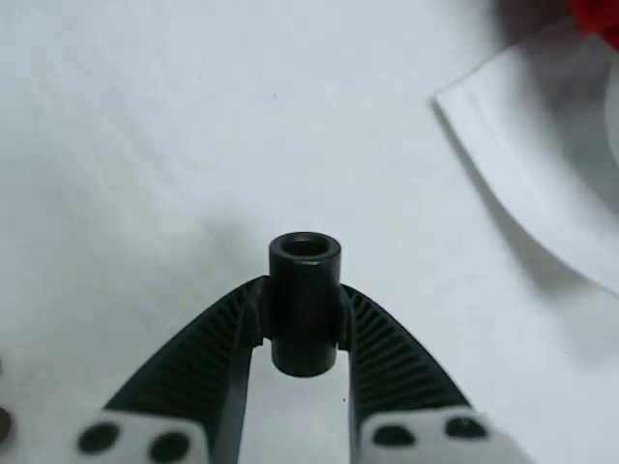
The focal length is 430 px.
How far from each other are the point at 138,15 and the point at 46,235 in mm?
92

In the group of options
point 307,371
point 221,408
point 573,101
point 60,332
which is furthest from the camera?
point 60,332

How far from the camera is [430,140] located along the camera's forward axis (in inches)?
6.37

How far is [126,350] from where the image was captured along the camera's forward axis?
0.177 m

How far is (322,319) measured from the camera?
0.124 metres

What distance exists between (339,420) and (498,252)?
0.294 ft

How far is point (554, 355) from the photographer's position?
0.546 ft

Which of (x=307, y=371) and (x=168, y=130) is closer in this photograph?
(x=307, y=371)

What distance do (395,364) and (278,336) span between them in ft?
0.143

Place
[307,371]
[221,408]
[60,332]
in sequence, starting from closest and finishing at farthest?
1. [221,408]
2. [307,371]
3. [60,332]

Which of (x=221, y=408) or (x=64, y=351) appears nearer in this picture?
(x=221, y=408)

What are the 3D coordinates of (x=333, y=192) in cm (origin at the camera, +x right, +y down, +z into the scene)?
(0.6, -1.5, 16.6)

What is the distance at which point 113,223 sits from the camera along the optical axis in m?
0.172

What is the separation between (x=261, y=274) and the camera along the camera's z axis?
0.559 feet

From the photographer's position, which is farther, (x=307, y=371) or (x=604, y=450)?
(x=604, y=450)

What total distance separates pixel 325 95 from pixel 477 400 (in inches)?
5.14

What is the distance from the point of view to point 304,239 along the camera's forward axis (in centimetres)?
13.2

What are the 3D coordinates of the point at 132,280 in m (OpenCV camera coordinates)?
(-0.074, 0.019, 0.174)

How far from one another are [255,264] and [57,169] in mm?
86

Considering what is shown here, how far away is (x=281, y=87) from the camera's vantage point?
0.163 metres

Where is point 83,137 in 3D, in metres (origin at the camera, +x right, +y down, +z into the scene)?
(-0.091, -0.037, 0.170)

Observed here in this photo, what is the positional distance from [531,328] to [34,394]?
0.661ft

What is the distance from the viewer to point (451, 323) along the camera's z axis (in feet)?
0.550
